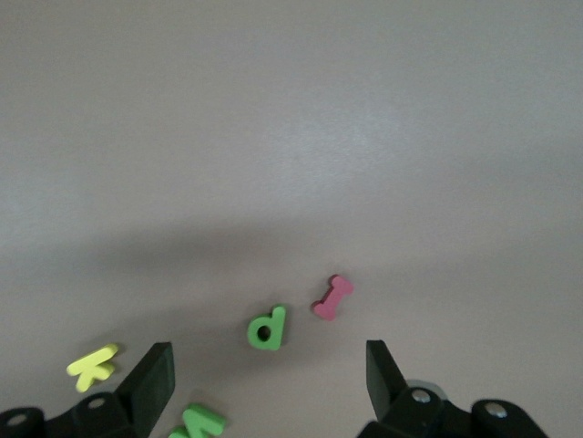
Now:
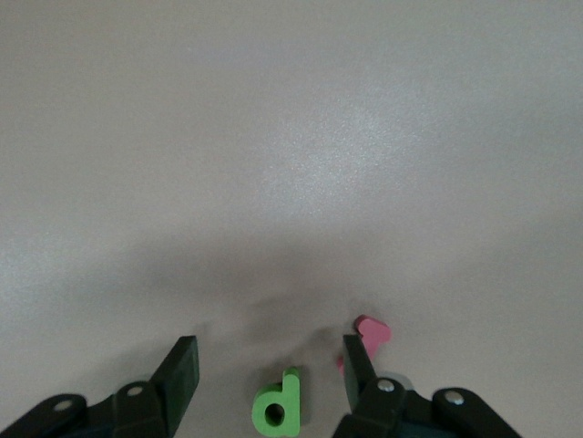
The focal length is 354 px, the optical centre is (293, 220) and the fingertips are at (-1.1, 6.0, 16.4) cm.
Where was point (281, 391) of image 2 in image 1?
[271, 317]
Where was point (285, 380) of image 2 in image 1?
[275, 310]
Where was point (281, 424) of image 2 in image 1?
[268, 340]
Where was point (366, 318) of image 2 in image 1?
[338, 276]
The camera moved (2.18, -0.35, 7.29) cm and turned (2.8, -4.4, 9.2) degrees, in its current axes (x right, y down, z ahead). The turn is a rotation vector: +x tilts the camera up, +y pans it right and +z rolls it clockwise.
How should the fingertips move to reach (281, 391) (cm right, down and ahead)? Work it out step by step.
In image 1: (271, 317)
Lens distortion: small
Corrected for the turn = (271, 317) rotated by (-2.8, 4.4, -9.2) degrees = (315, 336)
Shift in y = 336 - 391 = -55 px
Pixels from centre = 336 - 220 = 116 px
Depth = (focal length × move down - pixels from centre × move ahead) / shift = (354 × (-0.35) - 116 × 7.29) / (-55) = (-123.9 - 845.64) / (-55) = -969.54 / (-55) = 17.6 cm
Right of the camera = (x - centre x) × depth / focal length = (281 - 293) × 17.6 / 354 = -0.6 cm
Down from the camera = (y - centre y) × depth / focal length = (391 - 220) × 17.6 / 354 = 8.5 cm
From the fingertips = (right, down, depth) - fingertips = (-0.6, 8.5, 17.6) - (-1.1, 6.0, 16.4) = (0.5, 2.5, 1.2) cm
Is that point where the fingertips would close? no
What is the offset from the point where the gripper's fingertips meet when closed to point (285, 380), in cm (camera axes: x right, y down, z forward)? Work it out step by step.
In image 1: (275, 310)
Lens distortion: small
Corrected for the turn = (275, 310) rotated by (-2.8, 4.4, -9.2) degrees = (318, 328)
Shift in y = 328 - 380 = -52 px
Pixels from centre = 328 - 220 = 108 px
Depth = (focal length × move down - pixels from centre × move ahead) / shift = (354 × (-0.35) - 108 × 7.29) / (-52) = (-123.9 - 787.32) / (-52) = -911.22 / (-52) = 17.5 cm
Right of the camera = (x - centre x) × depth / focal length = (285 - 293) × 17.5 / 354 = -0.4 cm
Down from the camera = (y - centre y) × depth / focal length = (380 - 220) × 17.5 / 354 = 7.9 cm
From the fingertips = (right, down, depth) - fingertips = (-0.4, 7.9, 17.5) - (-1.1, 6.0, 16.4) = (0.7, 1.9, 1.1) cm
Is that point where the fingertips would close? no
